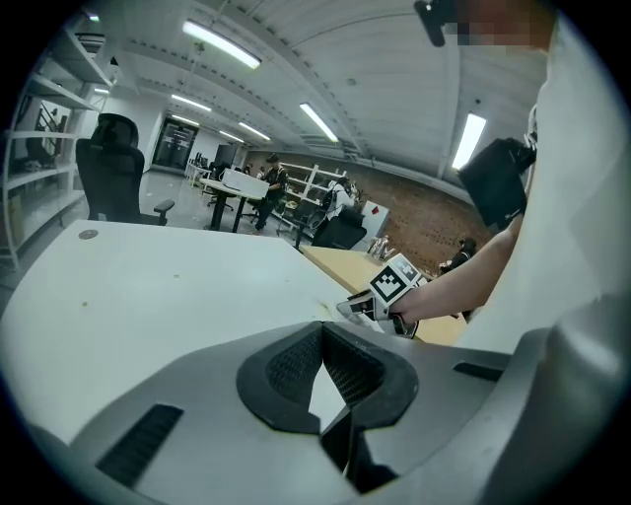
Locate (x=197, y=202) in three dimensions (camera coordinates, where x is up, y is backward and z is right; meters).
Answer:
(1.191, -3.034, -3.007)

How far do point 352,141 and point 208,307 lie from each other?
12.815 feet

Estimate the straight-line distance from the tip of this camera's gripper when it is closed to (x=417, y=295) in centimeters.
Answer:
21.2

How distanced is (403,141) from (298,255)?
332.6cm

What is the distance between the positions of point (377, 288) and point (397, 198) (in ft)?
12.419

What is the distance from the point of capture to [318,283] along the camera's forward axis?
46.4 cm

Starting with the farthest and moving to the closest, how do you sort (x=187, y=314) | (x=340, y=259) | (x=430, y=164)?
(x=430, y=164), (x=340, y=259), (x=187, y=314)

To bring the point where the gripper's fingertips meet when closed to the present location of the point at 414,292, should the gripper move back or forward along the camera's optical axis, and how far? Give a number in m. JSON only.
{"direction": "forward", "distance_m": 0.129}

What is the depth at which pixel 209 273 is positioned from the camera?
0.285 m

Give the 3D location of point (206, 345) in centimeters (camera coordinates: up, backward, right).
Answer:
(-13.2, -15.7, -15.5)

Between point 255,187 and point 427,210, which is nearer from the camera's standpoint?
point 255,187

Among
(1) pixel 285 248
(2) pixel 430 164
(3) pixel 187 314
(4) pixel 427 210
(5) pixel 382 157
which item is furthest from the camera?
(5) pixel 382 157

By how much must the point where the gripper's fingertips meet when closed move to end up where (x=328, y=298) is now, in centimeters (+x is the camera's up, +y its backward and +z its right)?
(-8.2, -29.6, 2.1)

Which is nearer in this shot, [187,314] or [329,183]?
[187,314]

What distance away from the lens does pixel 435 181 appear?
2534mm

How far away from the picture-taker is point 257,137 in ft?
14.988

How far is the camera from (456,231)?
2.614m

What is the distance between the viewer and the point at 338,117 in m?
2.280

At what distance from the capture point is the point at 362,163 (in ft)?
11.723

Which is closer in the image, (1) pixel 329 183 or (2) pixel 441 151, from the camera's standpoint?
(2) pixel 441 151

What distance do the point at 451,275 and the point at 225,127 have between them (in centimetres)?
714.8

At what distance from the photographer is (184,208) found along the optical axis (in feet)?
7.897

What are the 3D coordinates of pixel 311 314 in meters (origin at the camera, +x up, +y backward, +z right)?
(-0.144, -0.320, -0.016)

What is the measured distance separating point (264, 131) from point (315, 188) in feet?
9.250

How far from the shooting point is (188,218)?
7.018ft

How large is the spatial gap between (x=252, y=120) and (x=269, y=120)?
776mm

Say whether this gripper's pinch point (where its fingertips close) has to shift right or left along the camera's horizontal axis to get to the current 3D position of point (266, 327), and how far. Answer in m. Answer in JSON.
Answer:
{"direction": "left", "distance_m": 0.098}
